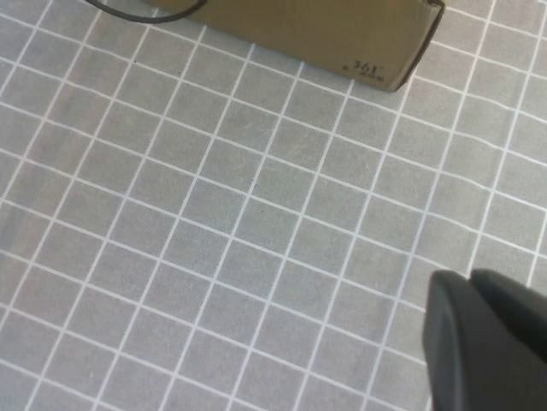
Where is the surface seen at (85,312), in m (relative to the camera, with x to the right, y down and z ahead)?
(-0.145, 0.081, 0.415)

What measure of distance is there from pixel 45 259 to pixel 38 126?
0.386ft

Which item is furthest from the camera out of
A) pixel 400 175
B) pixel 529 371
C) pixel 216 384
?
pixel 400 175

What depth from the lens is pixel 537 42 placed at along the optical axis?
1.549 ft

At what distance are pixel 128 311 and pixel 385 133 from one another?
26.4cm

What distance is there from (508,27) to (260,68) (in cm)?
23.1

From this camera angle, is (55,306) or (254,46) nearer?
(55,306)

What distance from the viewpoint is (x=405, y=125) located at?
0.454m

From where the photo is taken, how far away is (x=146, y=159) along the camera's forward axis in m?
0.446

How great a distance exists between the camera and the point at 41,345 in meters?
0.409

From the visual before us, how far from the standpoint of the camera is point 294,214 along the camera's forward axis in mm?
434

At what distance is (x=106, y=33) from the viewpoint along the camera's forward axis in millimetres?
473

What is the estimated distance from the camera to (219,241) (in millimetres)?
429

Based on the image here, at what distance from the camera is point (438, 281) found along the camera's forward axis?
0.372ft

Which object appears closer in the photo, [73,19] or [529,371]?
[529,371]

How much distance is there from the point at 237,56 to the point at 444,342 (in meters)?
0.406

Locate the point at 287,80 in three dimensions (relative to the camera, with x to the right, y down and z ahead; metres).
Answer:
(0.019, -0.117, 0.464)

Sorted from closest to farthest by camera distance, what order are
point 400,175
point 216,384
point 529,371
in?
point 529,371, point 216,384, point 400,175

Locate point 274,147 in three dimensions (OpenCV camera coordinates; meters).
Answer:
(0.007, -0.056, 0.449)

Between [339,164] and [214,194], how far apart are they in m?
0.111

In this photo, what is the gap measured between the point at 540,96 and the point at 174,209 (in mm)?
336

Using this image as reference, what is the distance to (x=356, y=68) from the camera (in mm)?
444

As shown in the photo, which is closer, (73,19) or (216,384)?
(216,384)
